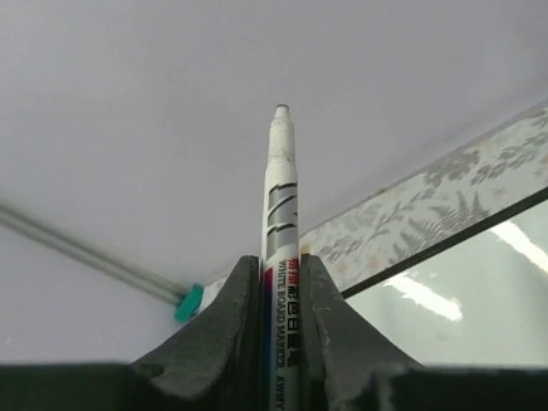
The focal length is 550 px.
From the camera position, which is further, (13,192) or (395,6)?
(13,192)

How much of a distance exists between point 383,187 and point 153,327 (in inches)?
21.21

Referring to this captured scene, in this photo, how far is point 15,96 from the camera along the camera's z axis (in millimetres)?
722

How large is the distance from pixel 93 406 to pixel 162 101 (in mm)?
698

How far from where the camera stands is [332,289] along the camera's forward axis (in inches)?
4.48

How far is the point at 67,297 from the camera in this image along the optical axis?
95.2 cm

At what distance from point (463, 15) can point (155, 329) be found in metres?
0.779

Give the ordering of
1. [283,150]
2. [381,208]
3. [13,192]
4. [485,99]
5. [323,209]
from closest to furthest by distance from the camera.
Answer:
[283,150] → [485,99] → [381,208] → [323,209] → [13,192]

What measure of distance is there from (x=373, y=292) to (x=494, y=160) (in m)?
0.368

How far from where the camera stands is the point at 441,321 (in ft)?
1.052

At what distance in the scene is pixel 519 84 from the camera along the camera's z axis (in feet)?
2.052

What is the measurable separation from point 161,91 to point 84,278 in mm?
454

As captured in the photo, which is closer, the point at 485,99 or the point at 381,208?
the point at 485,99

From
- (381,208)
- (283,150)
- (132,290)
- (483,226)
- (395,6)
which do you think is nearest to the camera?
(283,150)

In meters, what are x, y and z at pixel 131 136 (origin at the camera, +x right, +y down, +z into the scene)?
(-0.199, -0.097, 0.761)

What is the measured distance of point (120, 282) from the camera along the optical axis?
3.386 ft

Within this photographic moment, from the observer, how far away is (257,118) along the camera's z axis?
710 mm

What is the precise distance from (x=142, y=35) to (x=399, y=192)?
1.266ft

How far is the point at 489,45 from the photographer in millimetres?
590

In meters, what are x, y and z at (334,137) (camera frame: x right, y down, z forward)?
(0.081, -0.090, 0.720)

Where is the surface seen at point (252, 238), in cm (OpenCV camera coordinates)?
(-3.7, 5.5, 92.3)

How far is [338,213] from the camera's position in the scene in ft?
2.723
